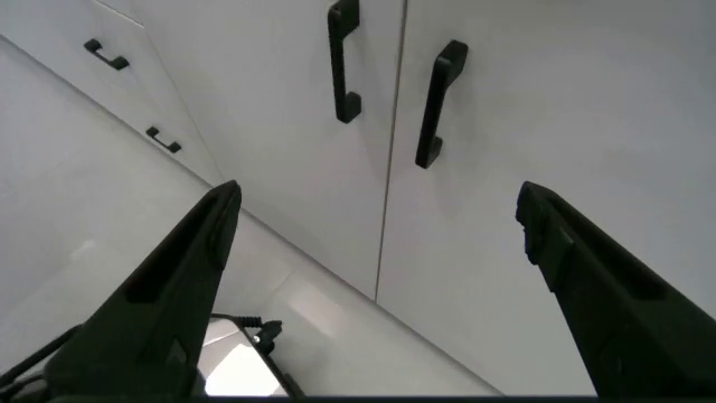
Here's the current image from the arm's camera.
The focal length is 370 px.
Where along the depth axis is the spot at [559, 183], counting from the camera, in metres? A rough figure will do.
0.23 metres
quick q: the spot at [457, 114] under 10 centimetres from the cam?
No
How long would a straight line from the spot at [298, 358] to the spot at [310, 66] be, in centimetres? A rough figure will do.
64 centimetres
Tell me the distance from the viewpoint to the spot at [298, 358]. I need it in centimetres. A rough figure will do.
76 centimetres
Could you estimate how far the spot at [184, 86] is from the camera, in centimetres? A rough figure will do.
55 centimetres
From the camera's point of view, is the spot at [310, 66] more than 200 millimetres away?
Yes
